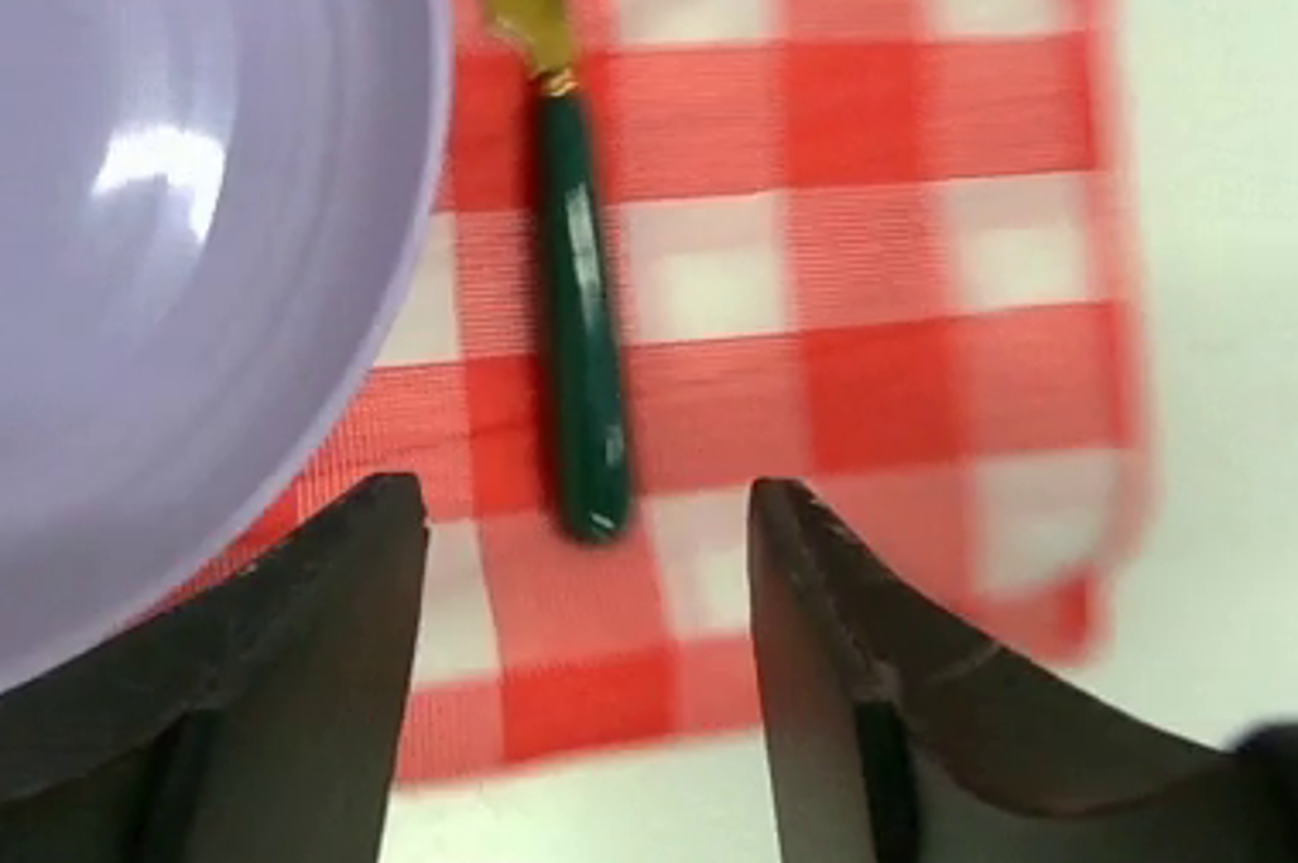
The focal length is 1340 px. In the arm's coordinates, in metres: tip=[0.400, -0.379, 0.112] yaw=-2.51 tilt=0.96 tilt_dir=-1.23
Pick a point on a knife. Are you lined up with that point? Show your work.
Knife: at (573, 323)
Spot straight below the gripper: (430, 459)
Offset right in the image ≈ 0.024 m
Offset up in the image ≈ 0.023 m
Image right, in the arm's axes = (cos(yaw), sin(yaw)) = (cos(-2.51), sin(-2.51)) = (-0.807, -0.590)
Image up, in the arm's axes = (-sin(yaw), cos(yaw)) = (0.590, -0.807)
Move = offset right · image right + offset up · image up = 0.024 · (-0.807, -0.590) + 0.023 · (0.590, -0.807) = (-0.006, -0.033) m
Target = tip + move = (0.400, -0.379) + (-0.006, -0.033) = (0.394, -0.412) m
Distance to move = √((-0.006)² + (-0.033)²) = 0.034 m
Lined up (within 0.02 m)? 0.034 ≥ 0.02, so no
